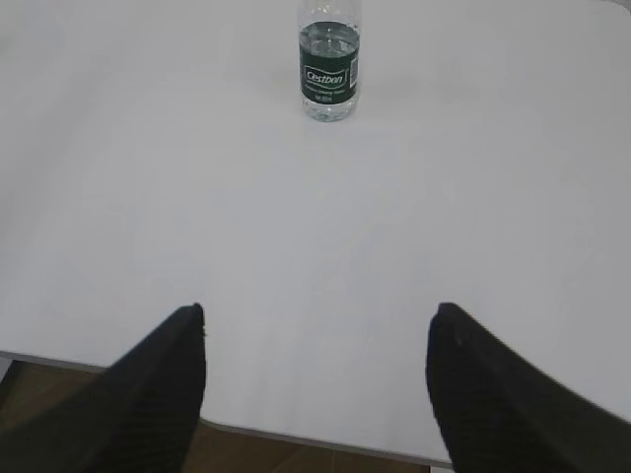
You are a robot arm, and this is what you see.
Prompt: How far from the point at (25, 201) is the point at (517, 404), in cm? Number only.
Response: 47.5

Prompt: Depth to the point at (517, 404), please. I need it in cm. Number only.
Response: 7.5

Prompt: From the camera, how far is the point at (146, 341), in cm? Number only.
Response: 9.6

